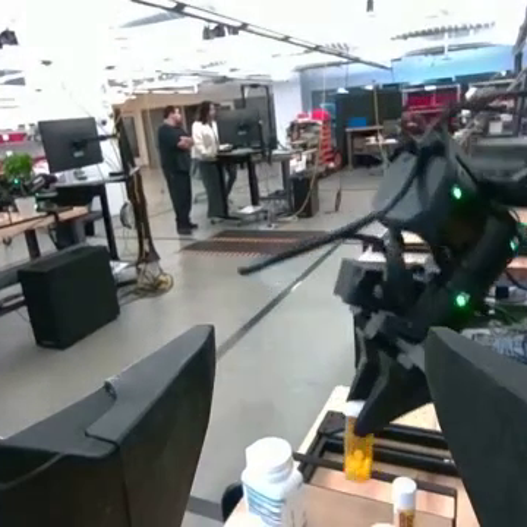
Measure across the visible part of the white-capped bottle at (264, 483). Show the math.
Physical size ≈ 5.3 cm
Edges: (243, 485), (302, 480)
Size in the image = √((302 − 243)² + (485 − 480)²) = 59 px
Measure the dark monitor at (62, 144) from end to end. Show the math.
Physical size ≈ 42.9 cm
Edges: (44, 148), (97, 137)
Size in the image = √((97 − 44)² + (148 − 137)²) = 54 px
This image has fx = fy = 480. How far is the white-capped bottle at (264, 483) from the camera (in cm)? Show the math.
Distance from the camera = focal length × physical size ÷ size in the image = 480 × 5.3 ÷ 59 = 43.1 cm
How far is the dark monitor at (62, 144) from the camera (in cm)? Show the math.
Distance from the camera = focal length × physical size ÷ size in the image = 480 × 42.9 ÷ 54 = 381.3 cm
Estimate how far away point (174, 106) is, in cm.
552.4
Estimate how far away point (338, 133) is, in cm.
611.5
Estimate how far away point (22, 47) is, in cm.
500.3
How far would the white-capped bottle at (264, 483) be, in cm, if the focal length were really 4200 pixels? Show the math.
Distance from the camera = focal length × physical size ÷ size in the image = 4200 × 5.3 ÷ 59 = 377.3 cm
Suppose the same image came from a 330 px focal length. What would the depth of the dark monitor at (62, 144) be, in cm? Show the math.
Distance from the camera = focal length × physical size ÷ size in the image = 330 × 42.9 ÷ 54 = 262.2 cm
